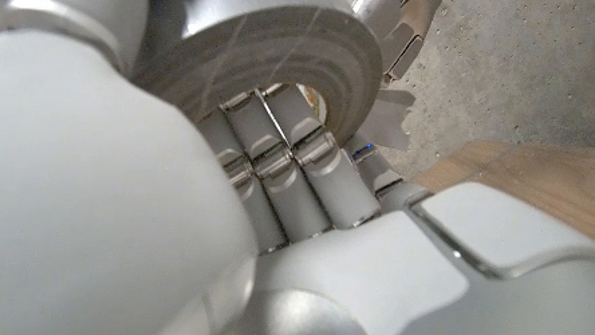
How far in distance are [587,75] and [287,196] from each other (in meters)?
0.802

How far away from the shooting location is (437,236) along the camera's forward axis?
0.067 meters

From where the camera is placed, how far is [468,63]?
66.7cm

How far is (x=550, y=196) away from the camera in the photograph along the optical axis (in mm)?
296

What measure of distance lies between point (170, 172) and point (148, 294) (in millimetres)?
15

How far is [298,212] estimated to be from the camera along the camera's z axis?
0.089m

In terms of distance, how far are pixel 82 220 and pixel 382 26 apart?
0.961 feet

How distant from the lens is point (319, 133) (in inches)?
3.67

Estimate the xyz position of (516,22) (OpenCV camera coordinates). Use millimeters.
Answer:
(453, -279, 640)

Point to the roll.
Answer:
(257, 40)

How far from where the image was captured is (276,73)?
86mm

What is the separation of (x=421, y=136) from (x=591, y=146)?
12.25 inches

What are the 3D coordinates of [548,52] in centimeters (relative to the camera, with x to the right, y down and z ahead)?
(50.9, -21.5, 63.3)

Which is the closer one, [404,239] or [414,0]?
[404,239]

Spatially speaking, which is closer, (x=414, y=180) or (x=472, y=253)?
(x=472, y=253)

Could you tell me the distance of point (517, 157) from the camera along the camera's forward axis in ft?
1.405

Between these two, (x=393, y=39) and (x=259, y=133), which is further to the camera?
(x=393, y=39)

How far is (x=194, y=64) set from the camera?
0.071 metres
